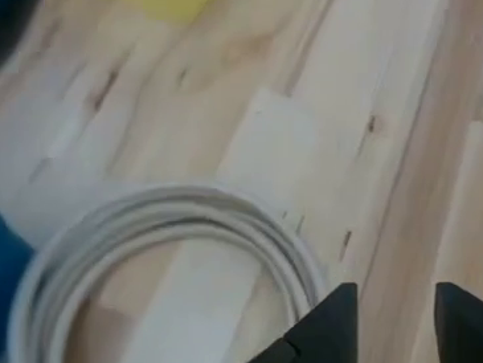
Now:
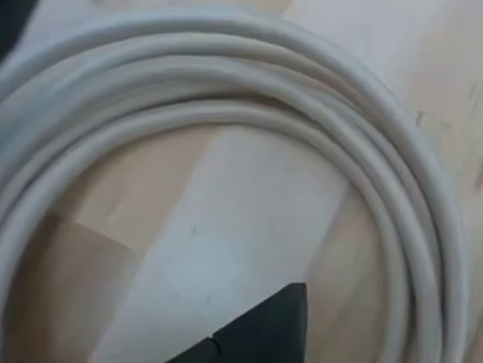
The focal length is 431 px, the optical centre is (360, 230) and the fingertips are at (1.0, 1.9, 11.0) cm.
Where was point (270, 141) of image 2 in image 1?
[212, 244]
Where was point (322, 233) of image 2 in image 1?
[247, 297]
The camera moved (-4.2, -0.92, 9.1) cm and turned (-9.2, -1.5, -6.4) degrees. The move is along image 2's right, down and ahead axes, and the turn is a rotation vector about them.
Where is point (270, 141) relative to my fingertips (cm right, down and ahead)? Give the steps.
Same point in image 1: (212, 244)
Lens distortion: small
Without the rotation = (212, 244) rotated by (9.2, 1.5, 6.4) degrees = (226, 159)
Parallax in x = 226 - 270 = -44 px
Pixels from centre = 226 - 360 = -134 px
Depth = (focal length * move right - pixels from centre * move ahead) / parallax = (431 * (-4.2) - (-134) * 9.1) / (-44) = (-1810.2 - (-1219.4)) / (-44) = -590.8 / (-44) = 13.4 cm
Right of the camera = (x - centre x) * depth / focal length = (270 - 360) * 13.4 / 431 = -2.8 cm
Down from the camera = (y - centre y) * depth / focal length = (141 - 230) * 13.4 / 431 = -2.8 cm
From the fingertips = (right, down, depth) - fingertips = (-2.8, -2.8, 13.4) - (1.0, 1.9, 11.0) = (-3.8, -4.7, 2.4) cm
Between the fingers? no
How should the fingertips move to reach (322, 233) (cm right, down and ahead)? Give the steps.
Same point in image 1: (247, 297)
Lens distortion: small
Without the rotation = (247, 297) rotated by (9.2, 1.5, 6.4) degrees = (257, 215)
Parallax in x = 257 - 322 = -65 px
Pixels from centre = 257 - 360 = -103 px
Depth = (focal length * move right - pixels from centre * move ahead) / parallax = (431 * (-4.2) - (-103) * 9.1) / (-65) = (-1810.2 - (-937.3)) / (-65) = -872.9 / (-65) = 13.4 cm
Right of the camera = (x - centre x) * depth / focal length = (322 - 360) * 13.4 / 431 = -1.2 cm
Down from the camera = (y - centre y) * depth / focal length = (233 - 230) * 13.4 / 431 = 0.1 cm
From the fingertips = (right, down, depth) - fingertips = (-1.2, 0.1, 13.4) - (1.0, 1.9, 11.0) = (-2.2, -1.8, 2.4) cm
Between the fingers? no
